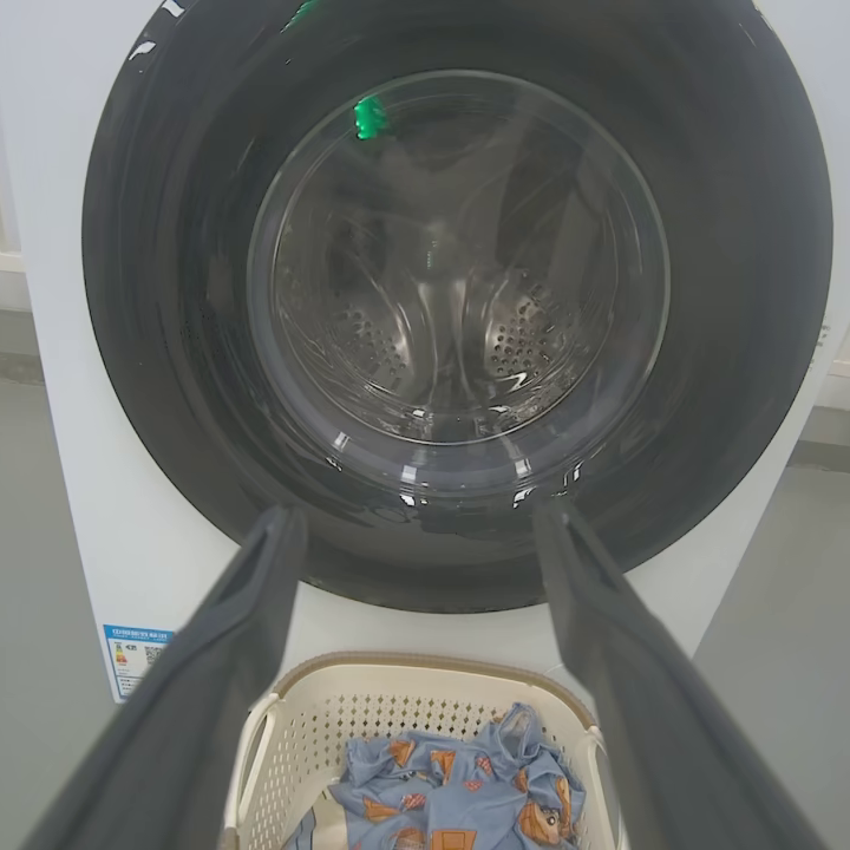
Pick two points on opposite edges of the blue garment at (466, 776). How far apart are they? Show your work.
Physical size ≈ 20.1 cm
Endpoints: (344, 776), (574, 776)
Apparent size = 574 - 344 = 230 px
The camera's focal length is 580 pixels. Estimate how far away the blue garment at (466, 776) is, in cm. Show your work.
Depth = focal length * physical size / apparent size = 580 * 20.1 / 230 = 50.7 cm
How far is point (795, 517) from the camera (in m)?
1.11
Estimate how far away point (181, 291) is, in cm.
37.7
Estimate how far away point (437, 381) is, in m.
0.47
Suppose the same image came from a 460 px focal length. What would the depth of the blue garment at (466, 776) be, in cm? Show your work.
Depth = focal length * physical size / apparent size = 460 * 20.1 / 230 = 40.2 cm
